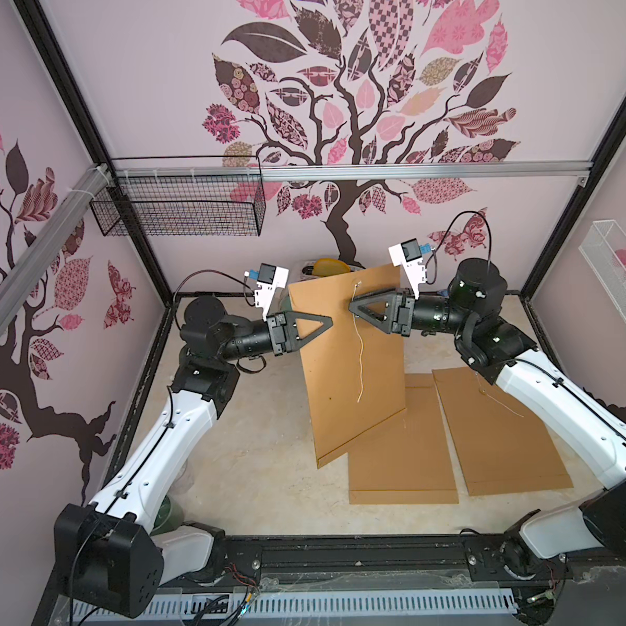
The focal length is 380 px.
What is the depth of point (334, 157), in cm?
93.5
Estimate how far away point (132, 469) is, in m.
0.45
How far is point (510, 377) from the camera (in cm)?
51.6
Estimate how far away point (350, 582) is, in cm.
73.9
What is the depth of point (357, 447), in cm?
90.9
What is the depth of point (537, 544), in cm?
62.2
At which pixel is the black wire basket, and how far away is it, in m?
(161, 207), 1.224 m
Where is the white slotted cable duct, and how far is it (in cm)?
(386, 602), 71.3 cm
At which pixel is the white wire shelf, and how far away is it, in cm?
(624, 278), 87.2 cm
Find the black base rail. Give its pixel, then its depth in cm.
(609, 579), 73.7 cm
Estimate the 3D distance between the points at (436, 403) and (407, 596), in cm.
43.0
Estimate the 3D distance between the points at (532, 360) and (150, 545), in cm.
52.5
